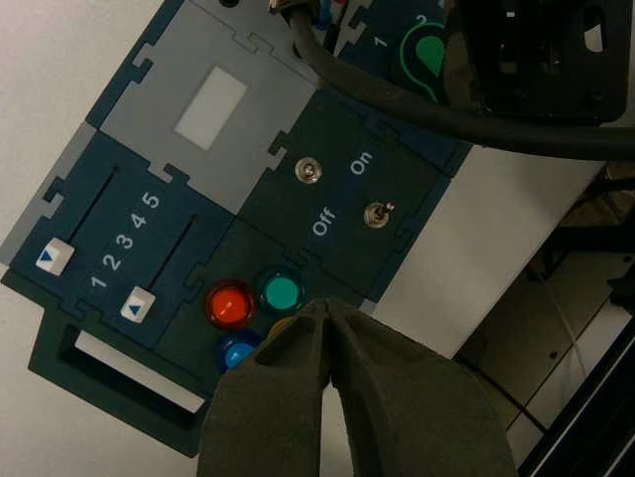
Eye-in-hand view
Between the coloured buttons at 231,305 and the spot at 477,158, what's the distance?
A. 13 cm B. 26 cm C. 52 cm
-> B
what is distance between the spot at 192,54 and the spot at 569,319
A. 31 cm B. 50 cm
-> B
Looking at this photo, what's the depth of the coloured buttons at 231,305?
A. 26 cm B. 56 cm C. 38 cm
-> A
Which one is more in the foreground, the spot at 413,370 or the spot at 95,397?
A. the spot at 95,397 B. the spot at 413,370
-> B
Which would the camera see as farther away: the spot at 569,319 or the spot at 228,295?
A. the spot at 228,295 B. the spot at 569,319
-> B
